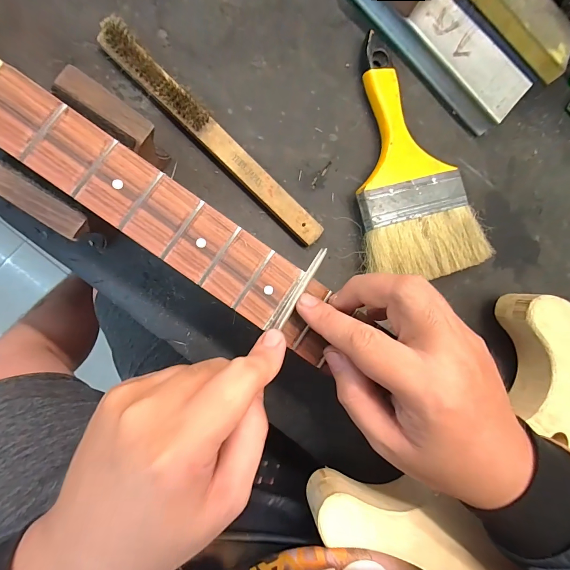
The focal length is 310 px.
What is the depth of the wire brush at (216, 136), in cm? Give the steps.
Opposite edges: (100, 22), (313, 242)
True size across the view ≈ 25.7 cm
Size in the image = sqrt((313 - 100)^2 + (242 - 22)^2) = 306 px
Depth = focal length * true size / size in the image = 310 * 25.7 / 306 = 26.0 cm
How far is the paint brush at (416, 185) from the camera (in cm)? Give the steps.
Opposite edges: (370, 30), (472, 266)
True size across the view ≈ 23.3 cm
Size in the image = sqrt((472 - 370)^2 + (266 - 30)^2) = 257 px
Depth = focal length * true size / size in the image = 310 * 23.3 / 257 = 28.1 cm
